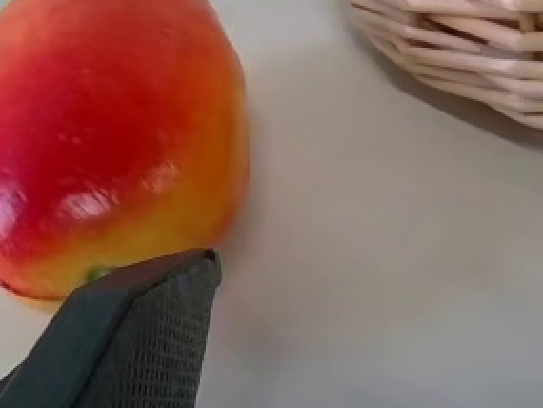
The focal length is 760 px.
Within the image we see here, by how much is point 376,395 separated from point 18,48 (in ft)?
0.349

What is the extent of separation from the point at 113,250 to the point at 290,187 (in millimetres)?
55

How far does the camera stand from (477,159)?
0.191 metres

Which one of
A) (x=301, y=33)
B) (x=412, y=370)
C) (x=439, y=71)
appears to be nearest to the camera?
(x=412, y=370)

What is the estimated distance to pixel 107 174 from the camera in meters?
0.150

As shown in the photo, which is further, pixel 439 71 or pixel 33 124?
pixel 439 71

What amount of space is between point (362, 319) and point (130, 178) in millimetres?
55

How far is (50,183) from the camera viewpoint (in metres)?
0.151

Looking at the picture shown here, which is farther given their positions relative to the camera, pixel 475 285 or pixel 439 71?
pixel 439 71

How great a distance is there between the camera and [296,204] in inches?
7.41

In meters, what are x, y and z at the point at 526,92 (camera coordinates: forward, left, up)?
(0.179, -0.063, 0.028)

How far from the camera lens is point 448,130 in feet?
0.660

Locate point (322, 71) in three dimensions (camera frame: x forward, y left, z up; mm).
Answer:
(230, -16, 40)

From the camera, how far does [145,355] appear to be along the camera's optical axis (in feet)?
0.269

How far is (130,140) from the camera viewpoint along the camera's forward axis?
15.3 centimetres

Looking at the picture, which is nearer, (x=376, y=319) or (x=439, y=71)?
(x=376, y=319)

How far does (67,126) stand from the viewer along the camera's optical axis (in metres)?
0.153

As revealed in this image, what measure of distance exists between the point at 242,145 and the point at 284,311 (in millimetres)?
39

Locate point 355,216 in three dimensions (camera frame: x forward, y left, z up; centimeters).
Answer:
(18.2, -2.1, -0.3)

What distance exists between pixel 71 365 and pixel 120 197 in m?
0.080

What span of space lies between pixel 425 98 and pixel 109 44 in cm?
9.2

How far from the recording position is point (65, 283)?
158 mm

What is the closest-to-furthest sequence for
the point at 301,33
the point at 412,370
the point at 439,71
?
the point at 412,370 < the point at 439,71 < the point at 301,33
